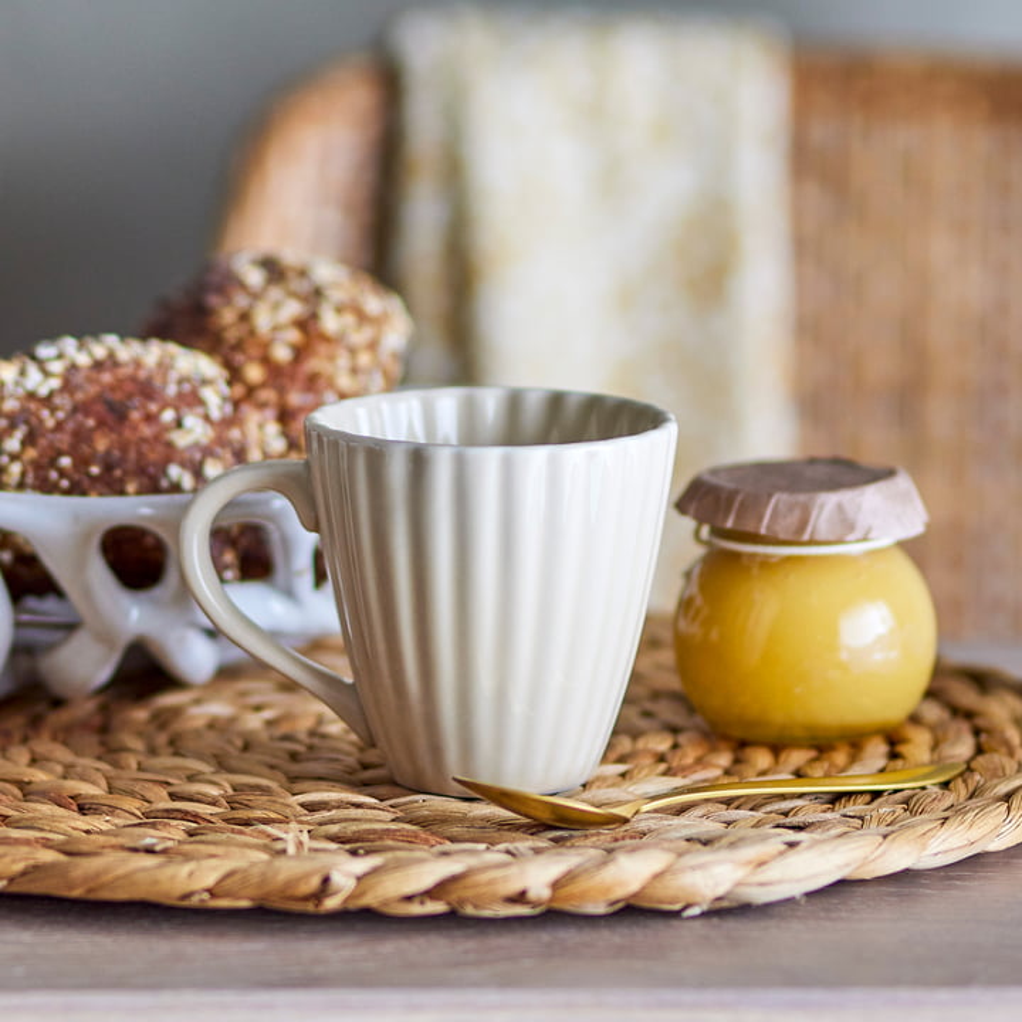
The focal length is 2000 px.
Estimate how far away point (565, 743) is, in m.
0.534
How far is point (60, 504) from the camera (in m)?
0.576
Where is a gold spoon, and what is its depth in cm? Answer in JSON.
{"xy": [701, 792], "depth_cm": 53.6}
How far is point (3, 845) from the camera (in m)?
0.494
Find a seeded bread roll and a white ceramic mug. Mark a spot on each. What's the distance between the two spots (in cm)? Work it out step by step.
Seeded bread roll: pixel (288, 335), depth ~ 64.6 cm
White ceramic mug: pixel (470, 571), depth ~ 50.8 cm
Difference in the image plane ~ 9.5 cm
Depth difference = 64.6 - 50.8 = 13.8 cm
Distance = sqrt(difference in the image plane**2 + depth difference**2) = sqrt(9.5**2 + 13.8**2) = 16.8 cm
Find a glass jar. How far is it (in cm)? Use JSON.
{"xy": [805, 601], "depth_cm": 56.8}
